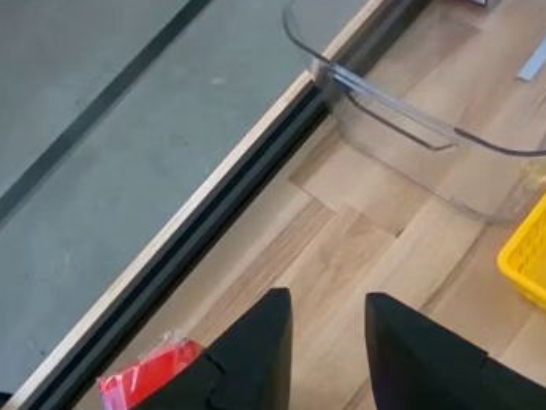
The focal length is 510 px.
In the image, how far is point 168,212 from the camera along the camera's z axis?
1.36 metres

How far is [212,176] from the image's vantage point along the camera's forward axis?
14.23 inches

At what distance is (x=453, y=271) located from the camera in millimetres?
300

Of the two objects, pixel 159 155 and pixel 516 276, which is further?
pixel 159 155

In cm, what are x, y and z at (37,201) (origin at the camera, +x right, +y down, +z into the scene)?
(-69.5, -0.8, 151.7)

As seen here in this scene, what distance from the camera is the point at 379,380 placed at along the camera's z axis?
93 mm

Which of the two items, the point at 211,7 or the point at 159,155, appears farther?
the point at 211,7

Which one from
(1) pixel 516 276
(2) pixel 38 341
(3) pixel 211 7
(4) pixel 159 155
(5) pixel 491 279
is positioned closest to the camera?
(1) pixel 516 276

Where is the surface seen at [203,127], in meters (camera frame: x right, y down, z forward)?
(-0.196, -0.217, 1.452)

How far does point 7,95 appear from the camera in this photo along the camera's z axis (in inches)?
68.84

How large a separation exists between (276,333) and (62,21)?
79.04 inches

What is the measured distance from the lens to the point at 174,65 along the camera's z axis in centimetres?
158.6

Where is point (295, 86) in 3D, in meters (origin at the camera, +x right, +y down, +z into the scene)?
(0.016, -0.085, 0.373)

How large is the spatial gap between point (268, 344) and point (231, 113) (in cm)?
139.5

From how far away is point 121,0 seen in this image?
70.33 inches

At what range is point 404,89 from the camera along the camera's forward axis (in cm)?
35.8

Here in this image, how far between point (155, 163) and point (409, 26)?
1.15 meters

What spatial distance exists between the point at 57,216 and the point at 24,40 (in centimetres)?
76.8

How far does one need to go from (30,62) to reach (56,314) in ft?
3.08

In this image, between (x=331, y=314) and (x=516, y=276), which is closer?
(x=516, y=276)

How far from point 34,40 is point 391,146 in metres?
1.83

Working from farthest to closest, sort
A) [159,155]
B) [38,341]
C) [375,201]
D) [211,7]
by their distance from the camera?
1. [211,7]
2. [159,155]
3. [38,341]
4. [375,201]

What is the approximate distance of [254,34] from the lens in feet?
5.10
